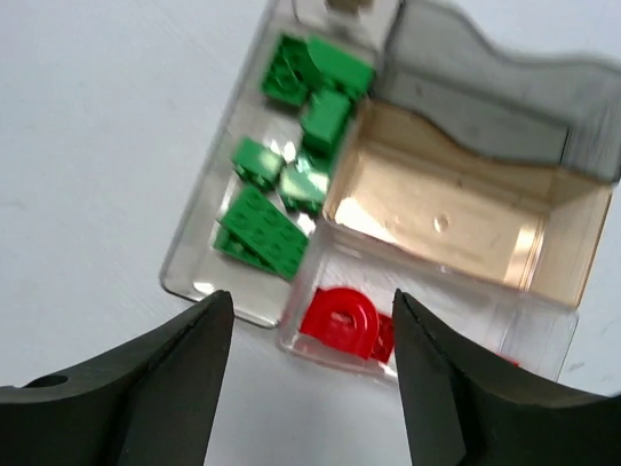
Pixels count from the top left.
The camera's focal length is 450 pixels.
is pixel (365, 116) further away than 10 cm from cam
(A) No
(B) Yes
B
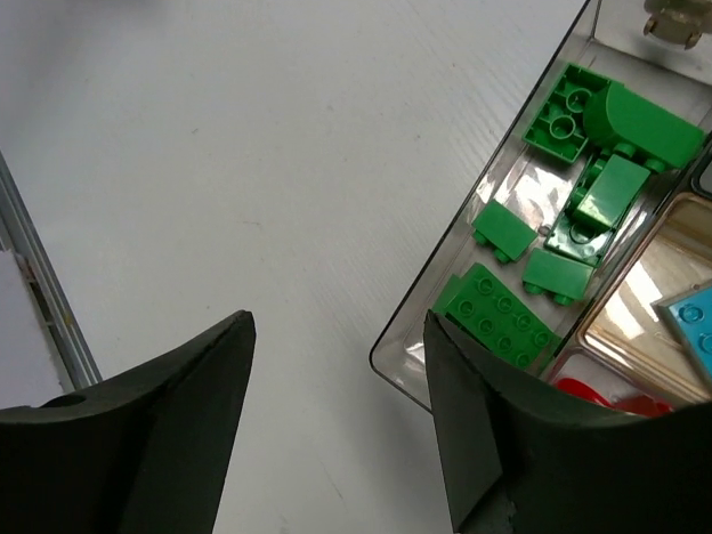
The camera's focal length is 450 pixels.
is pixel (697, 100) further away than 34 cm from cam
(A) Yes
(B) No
B
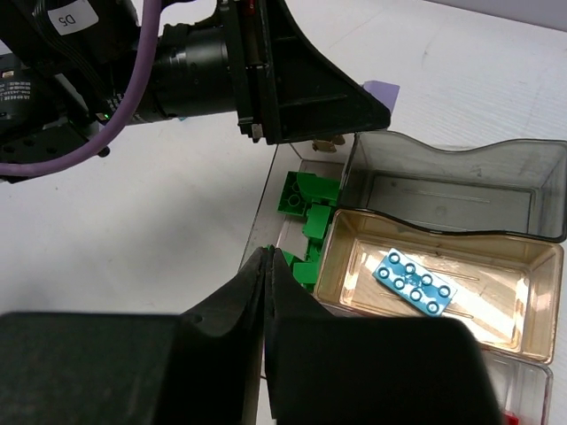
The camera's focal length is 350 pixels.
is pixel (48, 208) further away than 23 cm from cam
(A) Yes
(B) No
A
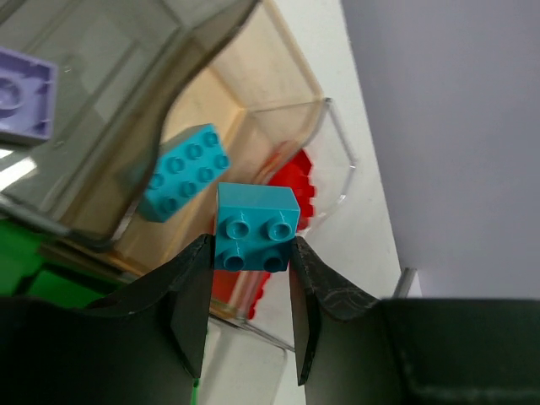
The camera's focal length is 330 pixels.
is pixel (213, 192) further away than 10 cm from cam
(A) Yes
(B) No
A
